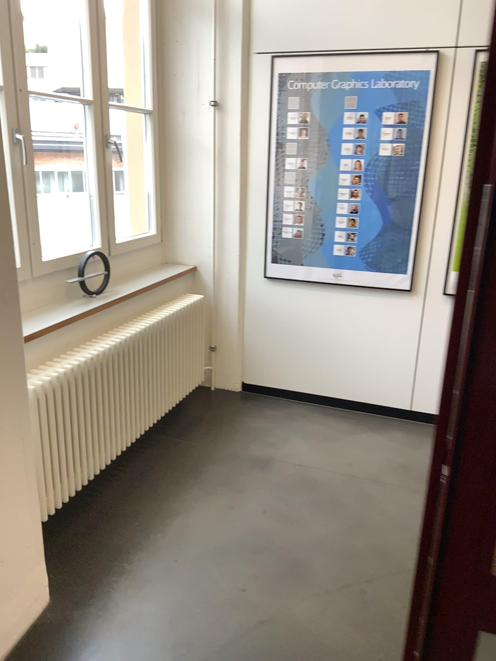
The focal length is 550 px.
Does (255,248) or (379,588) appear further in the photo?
(255,248)

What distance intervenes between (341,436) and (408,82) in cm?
203

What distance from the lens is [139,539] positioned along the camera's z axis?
236 centimetres

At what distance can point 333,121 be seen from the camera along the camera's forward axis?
10.3 feet

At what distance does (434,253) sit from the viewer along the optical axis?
3.17m

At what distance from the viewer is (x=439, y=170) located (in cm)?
304

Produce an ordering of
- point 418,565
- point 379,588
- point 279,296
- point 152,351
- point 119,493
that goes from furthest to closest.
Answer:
point 279,296
point 152,351
point 119,493
point 379,588
point 418,565

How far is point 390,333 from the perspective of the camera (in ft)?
11.2

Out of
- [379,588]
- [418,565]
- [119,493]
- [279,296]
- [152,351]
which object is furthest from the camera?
[279,296]

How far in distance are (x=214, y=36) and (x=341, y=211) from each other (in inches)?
50.1

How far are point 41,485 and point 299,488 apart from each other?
1.24 metres

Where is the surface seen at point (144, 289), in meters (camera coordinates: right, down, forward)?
(-0.59, -0.20, 3.18)

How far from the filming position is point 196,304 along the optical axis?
11.4 ft

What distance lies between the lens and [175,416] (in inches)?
136

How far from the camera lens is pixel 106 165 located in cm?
296

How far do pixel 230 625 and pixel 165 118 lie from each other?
2836 millimetres

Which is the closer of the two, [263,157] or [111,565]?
[111,565]

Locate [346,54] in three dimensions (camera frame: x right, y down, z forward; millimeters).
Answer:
(547, -1483, 3039)

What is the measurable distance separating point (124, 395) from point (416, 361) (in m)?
1.78

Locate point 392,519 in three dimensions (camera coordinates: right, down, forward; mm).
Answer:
(667, 897, 2525)

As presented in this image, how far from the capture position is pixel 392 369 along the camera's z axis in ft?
11.4

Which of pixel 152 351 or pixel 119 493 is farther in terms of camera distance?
pixel 152 351

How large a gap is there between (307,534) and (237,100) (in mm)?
2450
